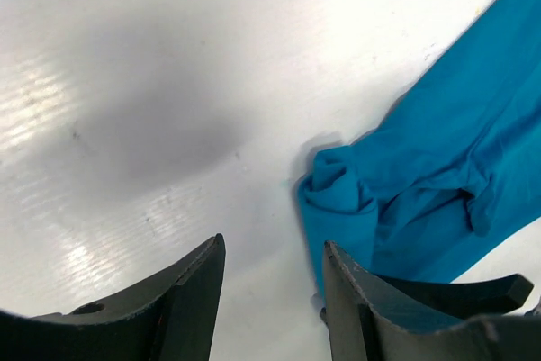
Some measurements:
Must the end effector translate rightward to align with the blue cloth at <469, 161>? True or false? true
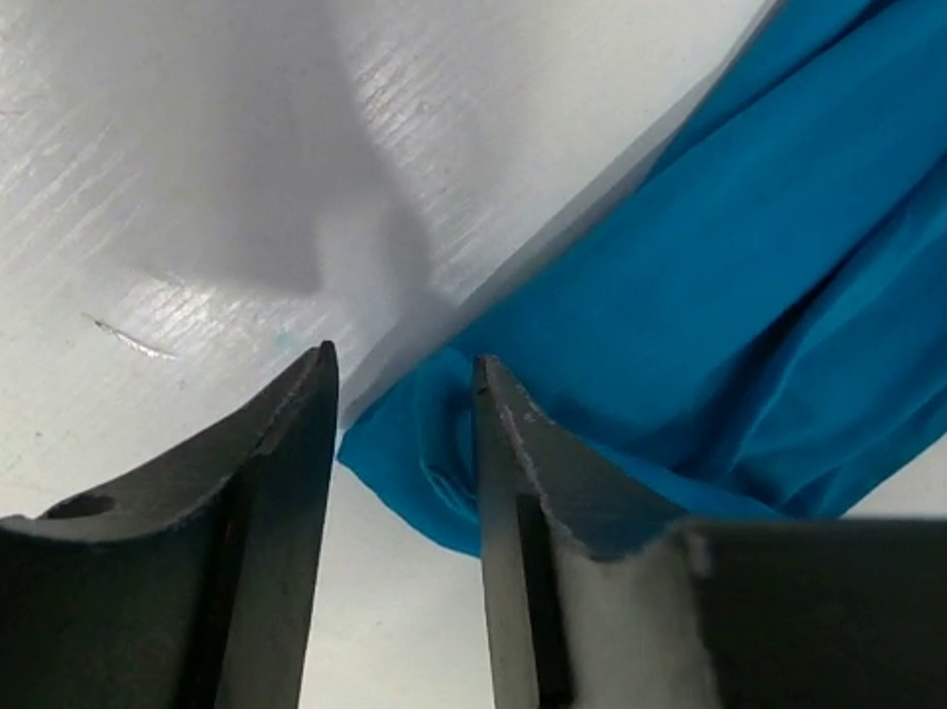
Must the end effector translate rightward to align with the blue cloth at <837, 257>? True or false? true
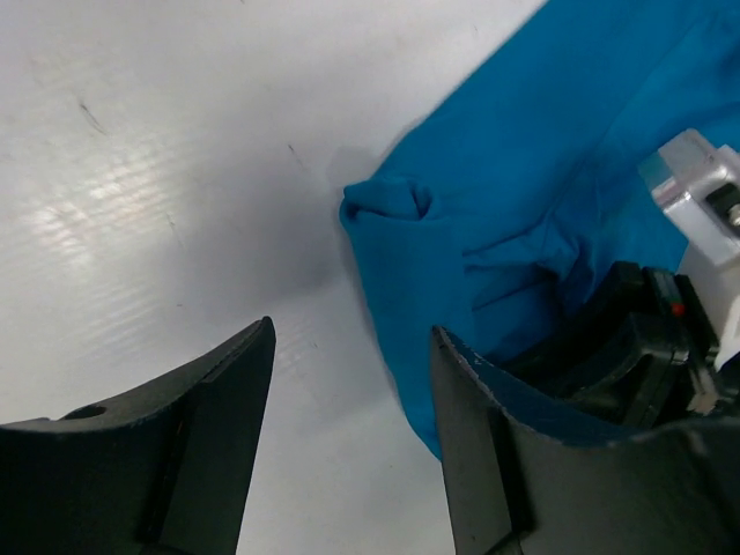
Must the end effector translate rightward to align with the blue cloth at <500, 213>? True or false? true
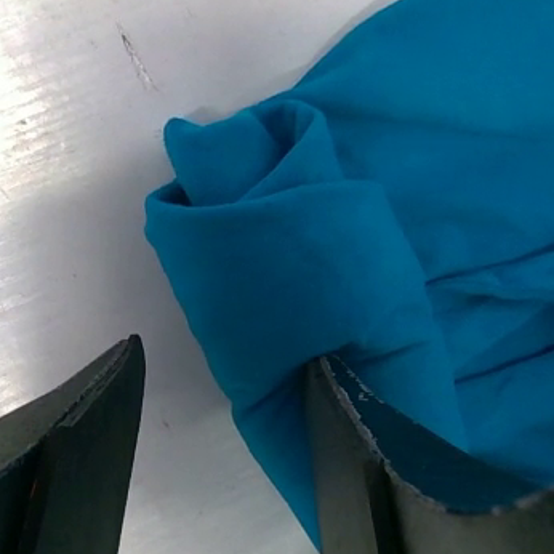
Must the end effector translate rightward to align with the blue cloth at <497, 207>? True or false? true
